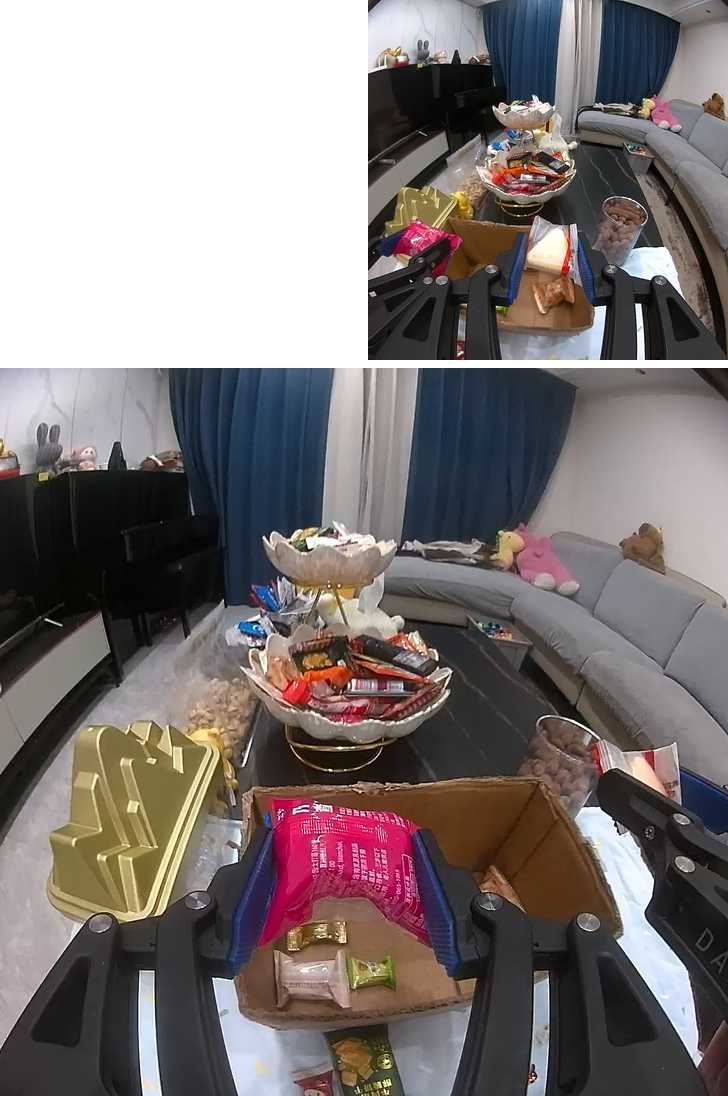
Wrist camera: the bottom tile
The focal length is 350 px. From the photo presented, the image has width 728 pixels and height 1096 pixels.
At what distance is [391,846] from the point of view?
0.100m

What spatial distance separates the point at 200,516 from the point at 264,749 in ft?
6.802

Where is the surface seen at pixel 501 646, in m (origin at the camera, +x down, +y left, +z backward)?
(-0.421, -0.675, -1.561)

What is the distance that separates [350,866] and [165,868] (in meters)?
0.197

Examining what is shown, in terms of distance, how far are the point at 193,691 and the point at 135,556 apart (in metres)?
1.305

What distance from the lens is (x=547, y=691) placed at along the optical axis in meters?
1.532

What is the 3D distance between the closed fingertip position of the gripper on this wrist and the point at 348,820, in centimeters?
2.6

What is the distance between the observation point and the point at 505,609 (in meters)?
1.693

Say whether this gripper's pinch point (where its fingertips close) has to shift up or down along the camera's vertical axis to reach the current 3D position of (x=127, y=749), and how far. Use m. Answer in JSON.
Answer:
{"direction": "up", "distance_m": 0.030}

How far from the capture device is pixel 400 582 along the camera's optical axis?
166.9 centimetres

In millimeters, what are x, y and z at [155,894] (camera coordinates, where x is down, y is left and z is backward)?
(114, 147, -191)

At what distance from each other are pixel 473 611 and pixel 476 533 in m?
1.013

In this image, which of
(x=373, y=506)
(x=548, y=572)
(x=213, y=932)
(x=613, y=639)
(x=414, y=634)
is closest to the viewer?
(x=213, y=932)

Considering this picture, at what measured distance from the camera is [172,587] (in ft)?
5.024

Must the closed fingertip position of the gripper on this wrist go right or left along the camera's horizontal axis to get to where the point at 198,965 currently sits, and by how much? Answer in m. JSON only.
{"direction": "left", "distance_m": 0.022}

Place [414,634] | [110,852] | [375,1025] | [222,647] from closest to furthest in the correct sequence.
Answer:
[110,852] < [375,1025] < [222,647] < [414,634]

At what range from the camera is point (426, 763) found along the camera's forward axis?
19.38 inches

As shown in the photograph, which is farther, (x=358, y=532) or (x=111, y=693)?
(x=358, y=532)

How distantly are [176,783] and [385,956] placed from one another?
23.9 centimetres

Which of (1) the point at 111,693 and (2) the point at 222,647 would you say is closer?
(2) the point at 222,647

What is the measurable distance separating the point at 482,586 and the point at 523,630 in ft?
1.052

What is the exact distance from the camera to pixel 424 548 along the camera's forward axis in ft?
5.841

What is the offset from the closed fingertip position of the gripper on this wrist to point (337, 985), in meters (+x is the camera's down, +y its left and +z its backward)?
(0.154, 0.009, -0.084)

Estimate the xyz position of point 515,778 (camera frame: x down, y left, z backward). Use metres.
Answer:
(0.036, -0.122, -0.256)

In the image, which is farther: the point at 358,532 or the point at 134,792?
the point at 358,532

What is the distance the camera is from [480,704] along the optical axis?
0.640 m

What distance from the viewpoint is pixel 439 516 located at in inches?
84.44
